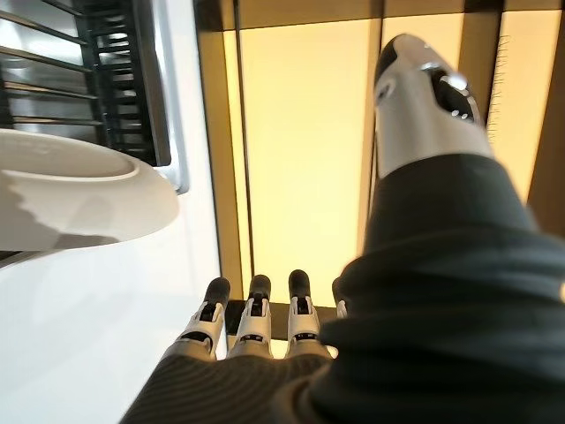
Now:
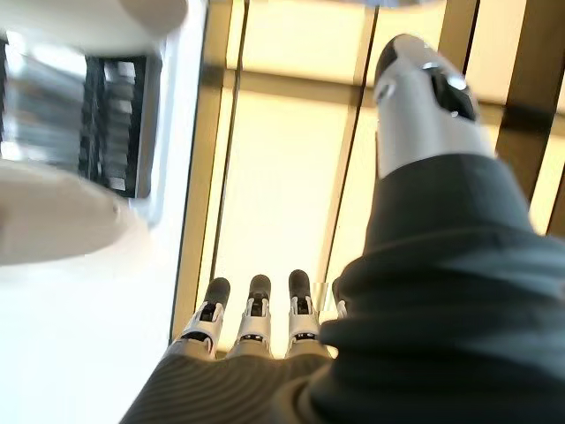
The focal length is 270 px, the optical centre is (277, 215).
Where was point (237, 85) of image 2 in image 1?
[239, 20]
